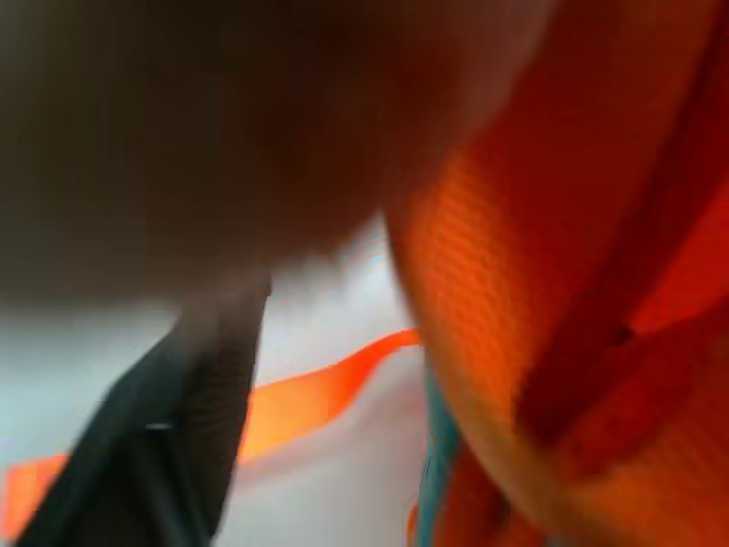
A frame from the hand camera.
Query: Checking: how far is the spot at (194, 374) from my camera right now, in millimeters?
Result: approximately 65 mm
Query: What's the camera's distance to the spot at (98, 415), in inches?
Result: approximately 2.3 in
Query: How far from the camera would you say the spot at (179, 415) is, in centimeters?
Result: approximately 6.0 cm
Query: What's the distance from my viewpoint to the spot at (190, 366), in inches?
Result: approximately 2.6 in
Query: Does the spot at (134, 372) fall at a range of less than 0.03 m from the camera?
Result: no
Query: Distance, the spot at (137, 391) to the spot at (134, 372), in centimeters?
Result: approximately 0.5 cm
